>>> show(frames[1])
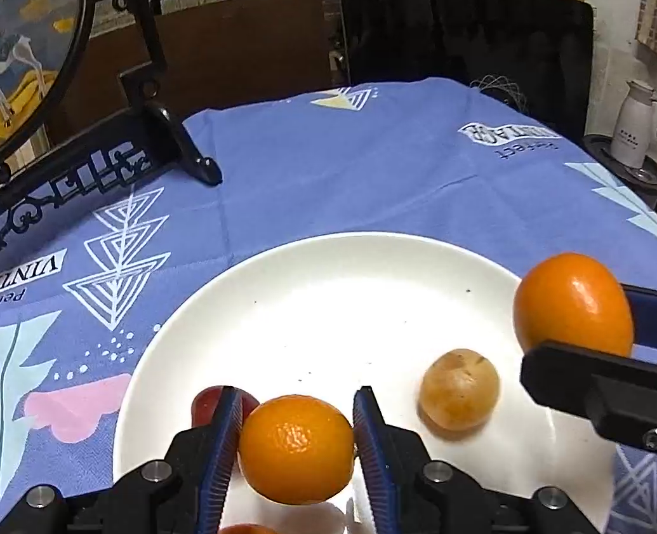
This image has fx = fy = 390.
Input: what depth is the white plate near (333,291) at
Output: Approximately 0.251 metres
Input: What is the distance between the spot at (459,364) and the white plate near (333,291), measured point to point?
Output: Approximately 0.099 metres
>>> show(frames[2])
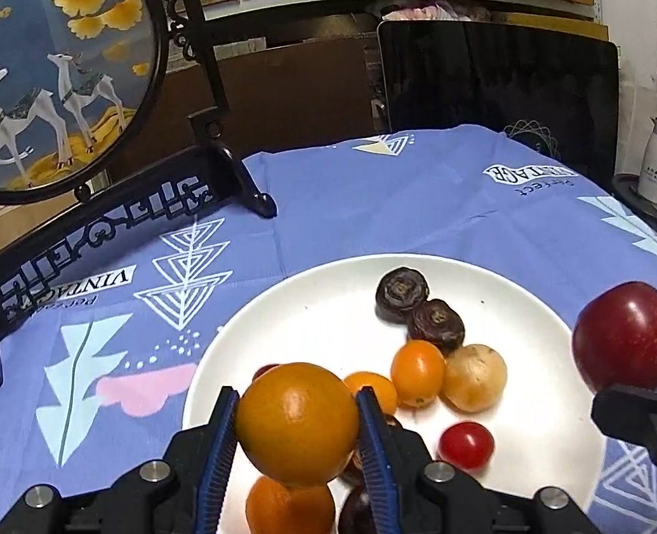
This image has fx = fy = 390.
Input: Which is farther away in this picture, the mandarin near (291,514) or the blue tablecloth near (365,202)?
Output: The blue tablecloth
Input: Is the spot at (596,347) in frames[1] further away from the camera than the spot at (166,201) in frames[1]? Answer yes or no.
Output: No
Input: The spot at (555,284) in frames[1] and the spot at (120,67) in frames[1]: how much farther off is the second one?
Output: Approximately 0.774 metres
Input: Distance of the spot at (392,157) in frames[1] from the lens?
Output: Approximately 0.395 metres
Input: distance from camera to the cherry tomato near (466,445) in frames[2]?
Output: Approximately 0.180 metres
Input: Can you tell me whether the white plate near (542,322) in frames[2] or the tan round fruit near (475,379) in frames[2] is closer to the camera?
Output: The tan round fruit
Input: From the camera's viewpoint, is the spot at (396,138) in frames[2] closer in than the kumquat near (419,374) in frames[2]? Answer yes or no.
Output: No
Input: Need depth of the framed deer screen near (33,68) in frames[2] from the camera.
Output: Approximately 0.272 metres
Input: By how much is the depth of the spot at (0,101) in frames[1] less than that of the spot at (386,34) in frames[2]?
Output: 0.716 metres
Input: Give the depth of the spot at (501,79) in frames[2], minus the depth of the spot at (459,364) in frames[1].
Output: 0.856 metres
